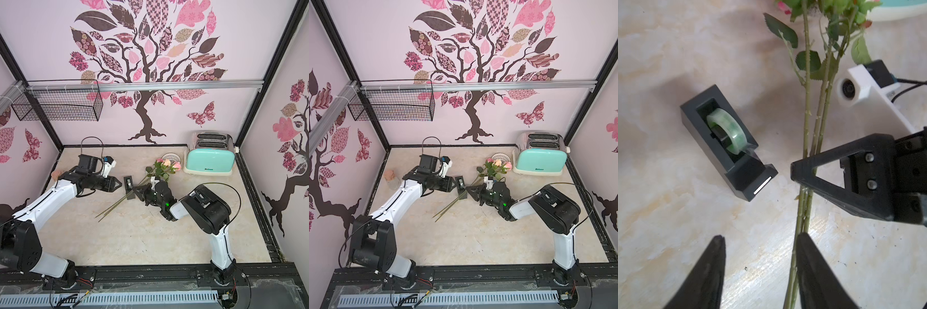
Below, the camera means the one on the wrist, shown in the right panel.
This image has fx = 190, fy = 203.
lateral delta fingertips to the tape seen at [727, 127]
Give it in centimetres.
Left: 3.0 centimeters
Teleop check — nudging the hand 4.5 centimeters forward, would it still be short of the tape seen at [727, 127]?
Yes
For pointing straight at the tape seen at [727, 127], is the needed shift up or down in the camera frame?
Up
